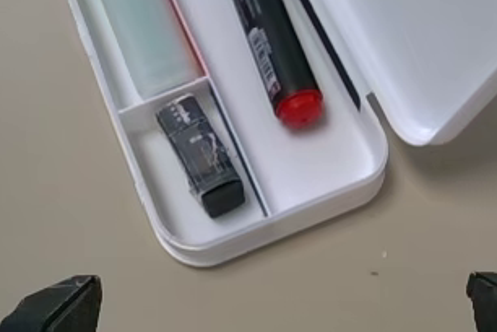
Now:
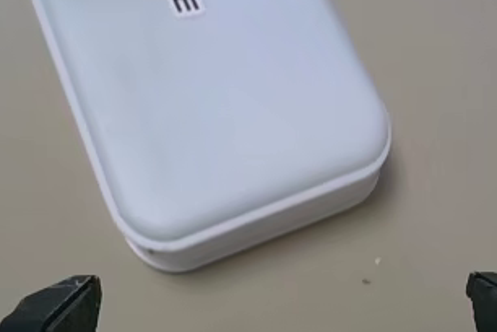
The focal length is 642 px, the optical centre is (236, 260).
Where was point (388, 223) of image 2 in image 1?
[395, 220]
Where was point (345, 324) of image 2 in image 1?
[355, 312]
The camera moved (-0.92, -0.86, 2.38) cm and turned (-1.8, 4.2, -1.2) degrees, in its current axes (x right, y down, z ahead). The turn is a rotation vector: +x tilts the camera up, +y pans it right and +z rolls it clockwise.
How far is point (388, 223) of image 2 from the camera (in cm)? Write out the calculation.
In image 1: (395, 220)
Lens distortion: small
Without the rotation = (395, 220) rotated by (1.8, -4.2, 1.2) degrees = (347, 203)
Shift in x = 347 - 388 = -41 px
Pixels from centre = 347 - 236 = 111 px
Depth = (focal length * move right - pixels from centre * move ahead) / shift = (642 * (-0.92) - 111 * 2.38) / (-41) = (-590.64 - 264.18) / (-41) = -854.82 / (-41) = 20.8 cm
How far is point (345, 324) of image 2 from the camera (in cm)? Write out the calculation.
In image 1: (355, 312)
Lens distortion: small
Without the rotation = (355, 312) rotated by (1.8, -4.2, 1.2) degrees = (306, 293)
Shift in x = 306 - 345 = -39 px
Pixels from centre = 306 - 236 = 70 px
Depth = (focal length * move right - pixels from centre * move ahead) / shift = (642 * (-0.92) - 70 * 2.38) / (-39) = (-590.64 - 166.6) / (-39) = -757.24 / (-39) = 19.4 cm
